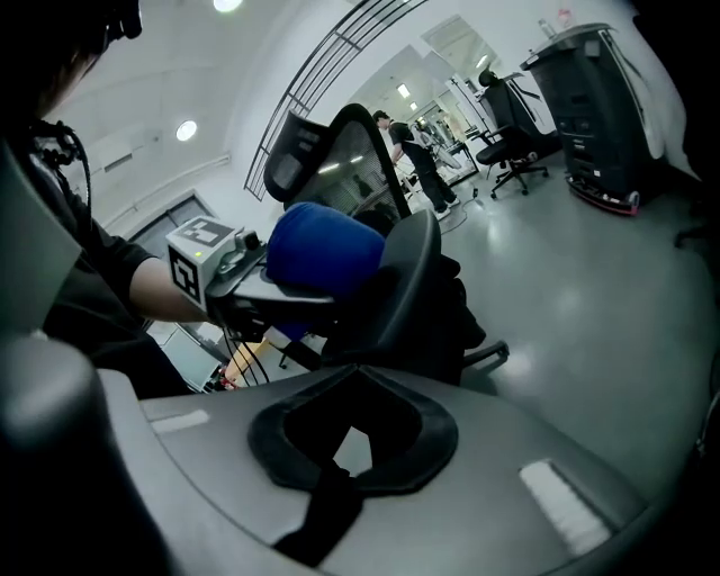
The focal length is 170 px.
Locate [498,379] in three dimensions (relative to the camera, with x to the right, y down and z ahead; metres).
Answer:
(0.624, 0.449, 0.582)

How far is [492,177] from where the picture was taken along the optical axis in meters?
1.762

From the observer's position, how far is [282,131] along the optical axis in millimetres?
417

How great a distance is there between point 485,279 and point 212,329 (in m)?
5.021

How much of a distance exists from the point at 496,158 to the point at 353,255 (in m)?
1.975

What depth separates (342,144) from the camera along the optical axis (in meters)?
0.385

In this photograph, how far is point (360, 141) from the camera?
0.356m

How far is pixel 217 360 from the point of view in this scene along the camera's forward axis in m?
3.109

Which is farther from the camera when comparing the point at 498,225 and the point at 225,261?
the point at 498,225

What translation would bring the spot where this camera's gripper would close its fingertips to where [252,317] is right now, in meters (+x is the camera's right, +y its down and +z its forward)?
(-0.121, -0.010, 0.072)

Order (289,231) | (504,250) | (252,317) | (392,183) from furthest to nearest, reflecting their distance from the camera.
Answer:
(504,250), (392,183), (252,317), (289,231)

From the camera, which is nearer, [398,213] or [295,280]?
[295,280]

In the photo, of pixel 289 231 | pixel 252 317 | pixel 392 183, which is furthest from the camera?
pixel 392 183

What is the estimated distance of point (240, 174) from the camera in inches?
159.31

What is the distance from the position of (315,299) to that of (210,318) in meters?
0.127

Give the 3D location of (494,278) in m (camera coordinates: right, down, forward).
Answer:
(0.875, -0.016, 0.953)

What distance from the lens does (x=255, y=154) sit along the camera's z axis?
11.137 ft

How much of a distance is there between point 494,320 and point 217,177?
6.673 m

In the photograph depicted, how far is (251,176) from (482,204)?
18.110 feet

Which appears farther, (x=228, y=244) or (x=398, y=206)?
(x=398, y=206)

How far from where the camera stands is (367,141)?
0.348 m

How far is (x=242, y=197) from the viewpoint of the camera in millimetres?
4184

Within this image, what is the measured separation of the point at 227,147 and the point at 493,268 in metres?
6.646

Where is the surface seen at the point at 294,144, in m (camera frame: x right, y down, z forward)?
(-0.213, -0.433, 0.434)

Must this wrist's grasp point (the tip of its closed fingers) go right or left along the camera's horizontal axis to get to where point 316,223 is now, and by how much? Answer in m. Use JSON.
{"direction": "left", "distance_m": 0.029}

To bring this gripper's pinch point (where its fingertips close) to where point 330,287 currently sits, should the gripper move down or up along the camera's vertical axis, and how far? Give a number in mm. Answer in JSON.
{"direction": "up", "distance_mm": 47}

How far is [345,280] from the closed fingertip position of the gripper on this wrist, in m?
0.063
